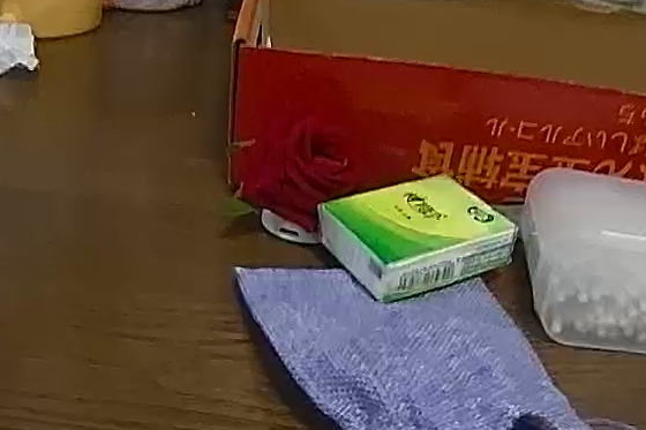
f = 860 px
Prompt: To land on the red cardboard box @ <501, 123>, should the green tissue pack move up or down on screen?
Response: Up

Prompt: To head to the purple drawstring pouch, should the green tissue pack move down or up in the image?
Response: Down

Prompt: Thinking about the red cardboard box @ <501, 123>, would the purple drawstring pouch need to go farther away from the camera or closer to the camera to end up in the same spot?
Response: Farther

